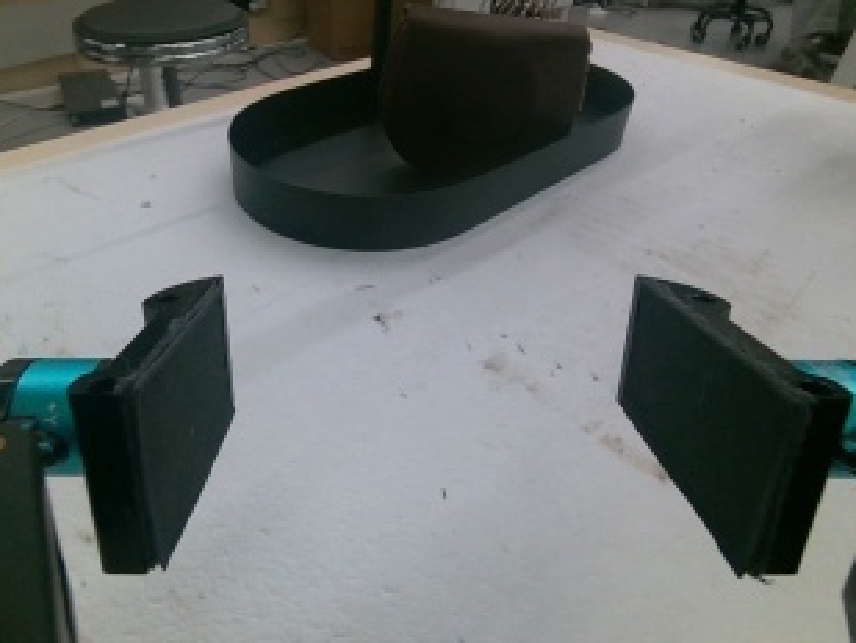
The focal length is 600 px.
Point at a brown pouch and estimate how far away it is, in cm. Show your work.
Pixel: (483, 84)
Endpoints: (380, 84), (581, 107)
Size in the image = √((581 - 380)² + (107 - 84)²) = 202 px
True size ≈ 11.6 cm
Depth = focal length · true size / size in the image = 600 · 11.6 / 202 = 34.5 cm
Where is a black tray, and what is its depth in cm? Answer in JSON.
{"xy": [295, 159], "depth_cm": 36.8}
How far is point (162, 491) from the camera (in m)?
0.078
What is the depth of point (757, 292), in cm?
27.8
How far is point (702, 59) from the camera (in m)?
0.576
